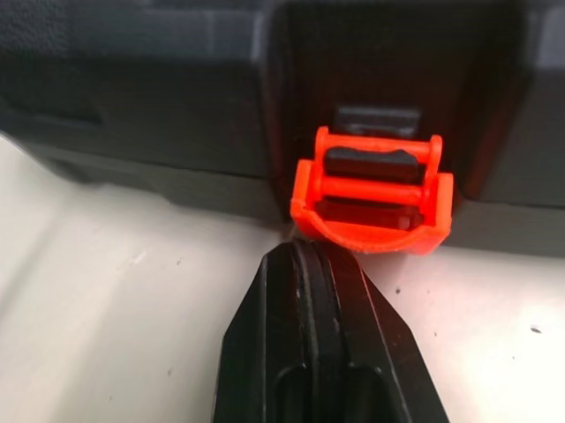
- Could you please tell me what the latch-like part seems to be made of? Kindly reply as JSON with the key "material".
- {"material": "plastic"}
- distance the case @ (371, 189) and pixel (501, 196)
- ~2.6 centimetres.
- camera to the case @ (371, 189) distance pls
- ~7.2 centimetres.
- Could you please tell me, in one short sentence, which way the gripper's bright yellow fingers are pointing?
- The gripper's fingers are actually black rather than yellow, and they point up towards the top of the photo.
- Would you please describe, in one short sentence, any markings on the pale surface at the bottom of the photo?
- The pale surface has a few small dark specks scattered on it.
- If you stretched a string from pixel (73, 355) straight to pixel (103, 369), how long would it be?
- ~1.1 centimetres.
- What depth does the camera see pixel (504, 358) at?
- ~8.4 centimetres.
